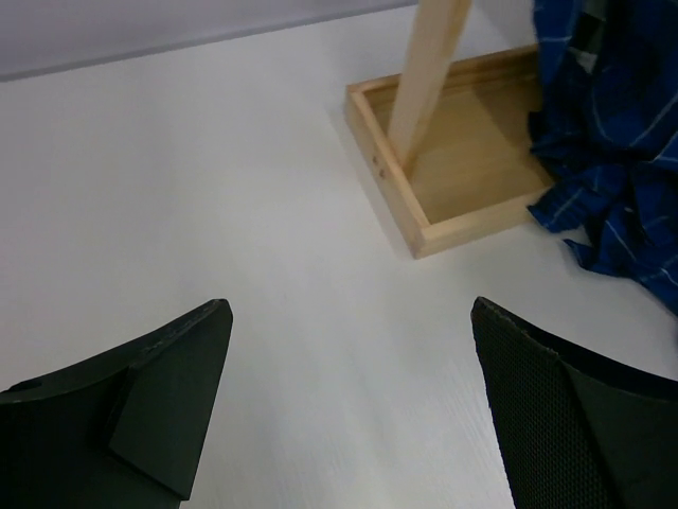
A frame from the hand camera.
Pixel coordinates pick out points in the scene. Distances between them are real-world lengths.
The spot at 473,101 and the spot at 252,49 are 33.7 cm apart.
From the viewpoint of this photo, the spot at 515,94 is 60.1 cm away.
The z-distance from the camera to the spot at 252,49 is 62.1 cm.
The z-distance from the camera to the spot at 238,23 is 64.5 cm.
